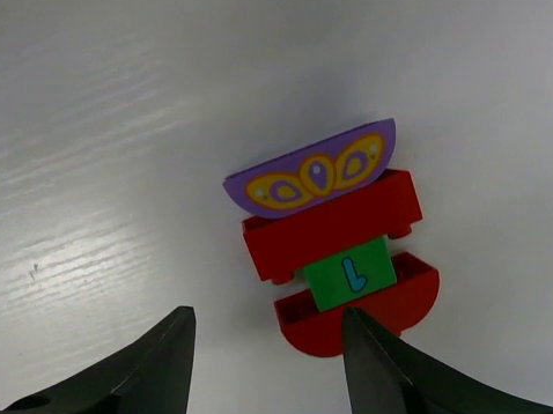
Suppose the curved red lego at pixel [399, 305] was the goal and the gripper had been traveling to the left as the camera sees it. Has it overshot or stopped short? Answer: Overshot
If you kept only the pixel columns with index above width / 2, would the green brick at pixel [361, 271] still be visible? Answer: Yes
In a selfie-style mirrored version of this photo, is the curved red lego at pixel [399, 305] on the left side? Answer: Yes
